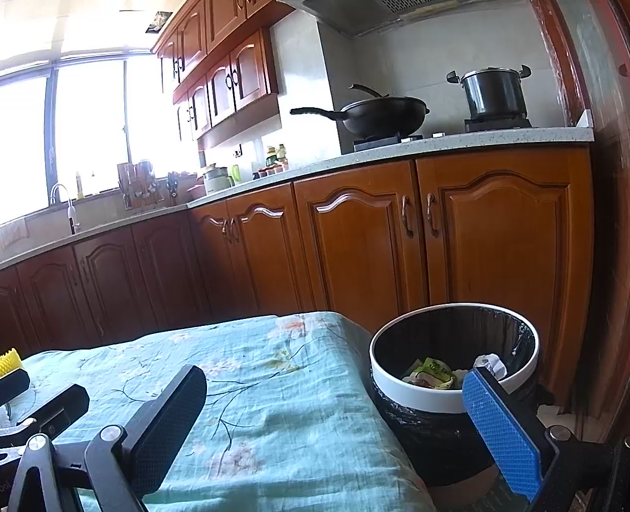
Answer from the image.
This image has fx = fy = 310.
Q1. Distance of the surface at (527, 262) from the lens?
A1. 61.8 cm.

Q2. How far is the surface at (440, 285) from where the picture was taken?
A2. 79.3 cm.

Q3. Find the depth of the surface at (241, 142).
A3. 207.0 cm.

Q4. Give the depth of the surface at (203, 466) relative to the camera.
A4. 22.0 cm.

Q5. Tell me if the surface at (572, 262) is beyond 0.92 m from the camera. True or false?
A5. False.

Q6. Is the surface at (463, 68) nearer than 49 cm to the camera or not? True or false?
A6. False.

